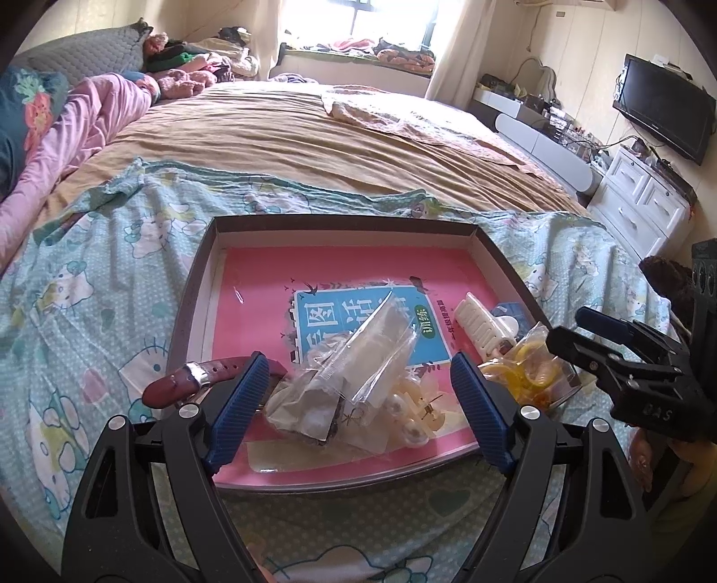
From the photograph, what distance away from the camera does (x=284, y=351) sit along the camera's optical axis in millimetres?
192

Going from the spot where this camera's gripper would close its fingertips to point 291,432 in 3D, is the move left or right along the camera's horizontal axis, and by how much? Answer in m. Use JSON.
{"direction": "left", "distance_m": 0.036}

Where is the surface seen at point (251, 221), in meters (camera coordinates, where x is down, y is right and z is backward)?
(-0.062, -0.102, -0.246)

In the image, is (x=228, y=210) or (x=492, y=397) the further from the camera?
(x=228, y=210)

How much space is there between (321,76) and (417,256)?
264.9cm

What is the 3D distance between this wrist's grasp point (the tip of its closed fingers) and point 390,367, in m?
0.036

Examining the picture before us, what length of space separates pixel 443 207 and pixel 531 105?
91.37 inches

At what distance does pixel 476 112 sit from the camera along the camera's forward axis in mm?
2120

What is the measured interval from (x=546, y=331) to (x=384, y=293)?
0.143 m

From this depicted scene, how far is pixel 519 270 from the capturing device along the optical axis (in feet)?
1.051

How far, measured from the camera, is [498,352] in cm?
17.7

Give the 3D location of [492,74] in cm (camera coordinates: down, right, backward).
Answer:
(-216.1, 137.6, -194.0)

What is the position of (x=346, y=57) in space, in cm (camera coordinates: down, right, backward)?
(-215.6, -10.6, -194.0)

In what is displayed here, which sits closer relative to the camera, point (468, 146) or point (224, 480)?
point (224, 480)

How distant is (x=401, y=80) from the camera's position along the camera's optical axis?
2116mm

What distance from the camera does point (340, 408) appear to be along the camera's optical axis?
0.483 feet

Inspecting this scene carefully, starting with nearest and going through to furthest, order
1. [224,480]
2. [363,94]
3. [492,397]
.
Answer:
[492,397], [224,480], [363,94]

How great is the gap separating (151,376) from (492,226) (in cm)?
45.1

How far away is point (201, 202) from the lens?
0.308m

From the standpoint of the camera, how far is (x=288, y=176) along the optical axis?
39.7 centimetres

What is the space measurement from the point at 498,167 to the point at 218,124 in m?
0.769

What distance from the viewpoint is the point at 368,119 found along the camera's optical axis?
0.673m

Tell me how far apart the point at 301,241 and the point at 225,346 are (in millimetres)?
132

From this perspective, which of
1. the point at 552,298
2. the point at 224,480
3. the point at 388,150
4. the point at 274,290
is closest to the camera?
the point at 224,480

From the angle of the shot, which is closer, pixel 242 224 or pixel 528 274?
pixel 242 224

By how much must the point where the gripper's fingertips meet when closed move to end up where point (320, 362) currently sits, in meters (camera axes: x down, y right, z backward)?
(0.010, -0.022, -0.026)

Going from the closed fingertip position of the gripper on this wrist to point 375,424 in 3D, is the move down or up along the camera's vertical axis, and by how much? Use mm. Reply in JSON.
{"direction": "down", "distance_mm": 49}
